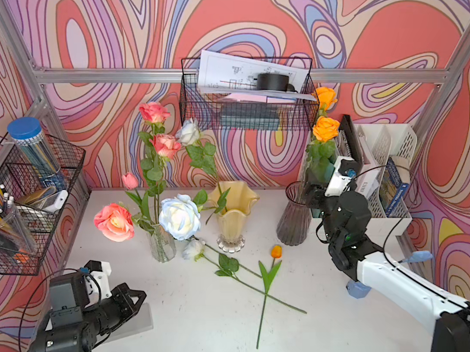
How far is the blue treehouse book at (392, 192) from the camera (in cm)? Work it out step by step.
Opposite edges: (385, 215), (399, 168)
Actual size ≈ 16.1 cm
Apparent size = √((399 - 385)² + (215 - 168)²) = 49 px
Focal length ≈ 320 px
Distance from the camera = focal length × actual size / apparent size = 320 × 16.1 / 49 = 105.1 cm
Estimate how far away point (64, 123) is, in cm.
103.8
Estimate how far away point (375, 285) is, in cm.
58.7
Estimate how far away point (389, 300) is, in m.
0.558
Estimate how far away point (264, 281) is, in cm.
97.3
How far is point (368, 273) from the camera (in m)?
0.590
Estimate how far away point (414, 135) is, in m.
1.005
